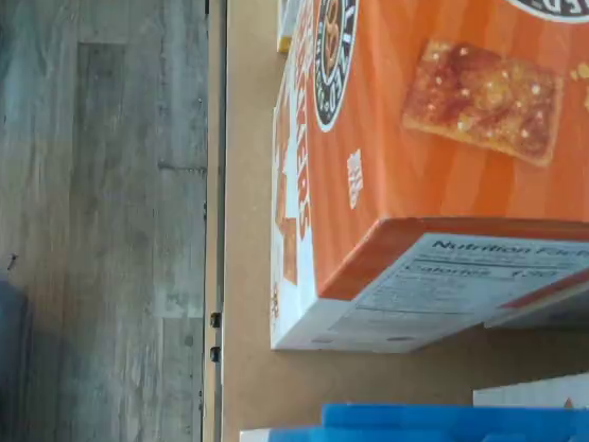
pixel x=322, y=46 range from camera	204 millimetres
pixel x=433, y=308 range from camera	219 millimetres
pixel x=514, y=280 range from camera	178 millimetres
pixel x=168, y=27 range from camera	1212 millimetres
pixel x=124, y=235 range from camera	1067 millimetres
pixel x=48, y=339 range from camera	993 millimetres
